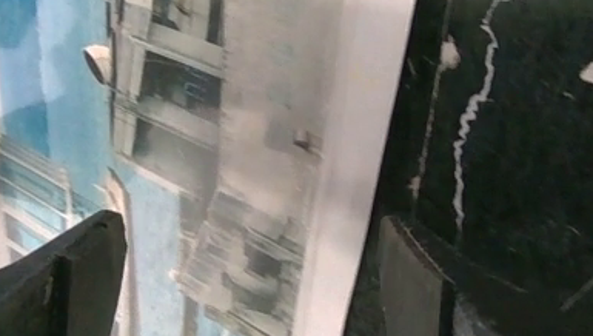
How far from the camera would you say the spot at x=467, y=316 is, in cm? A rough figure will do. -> 9
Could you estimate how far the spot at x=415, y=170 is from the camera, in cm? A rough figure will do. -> 14
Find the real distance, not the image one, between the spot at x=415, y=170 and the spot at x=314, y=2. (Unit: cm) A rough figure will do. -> 4
